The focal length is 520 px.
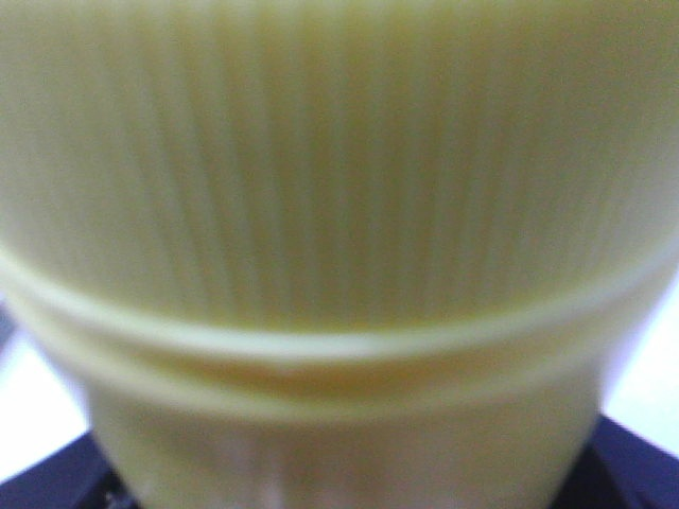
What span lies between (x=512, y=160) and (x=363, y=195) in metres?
0.020

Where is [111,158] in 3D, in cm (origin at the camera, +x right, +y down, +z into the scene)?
(-3.0, -1.1, 7.1)

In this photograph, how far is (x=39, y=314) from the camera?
9.6cm

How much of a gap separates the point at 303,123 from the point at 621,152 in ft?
0.147

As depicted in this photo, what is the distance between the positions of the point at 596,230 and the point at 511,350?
0.078 feet

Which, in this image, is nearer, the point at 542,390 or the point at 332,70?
the point at 332,70

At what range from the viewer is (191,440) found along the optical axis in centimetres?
7.9

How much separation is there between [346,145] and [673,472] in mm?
59

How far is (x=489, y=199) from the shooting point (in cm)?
7.3

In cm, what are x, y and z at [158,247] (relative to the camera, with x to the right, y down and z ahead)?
(-2.7, 0.1, 7.9)

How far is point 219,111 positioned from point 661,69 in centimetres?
5.7

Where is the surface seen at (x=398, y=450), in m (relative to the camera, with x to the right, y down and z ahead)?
(0.009, 0.031, 0.077)

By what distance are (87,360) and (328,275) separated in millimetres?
45

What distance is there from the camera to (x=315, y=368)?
8.0 centimetres

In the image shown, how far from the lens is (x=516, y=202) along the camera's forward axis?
7.4 centimetres

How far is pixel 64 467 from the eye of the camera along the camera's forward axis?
6.7cm

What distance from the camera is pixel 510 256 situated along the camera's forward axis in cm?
8.1

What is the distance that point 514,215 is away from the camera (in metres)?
0.075

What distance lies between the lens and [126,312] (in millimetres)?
88
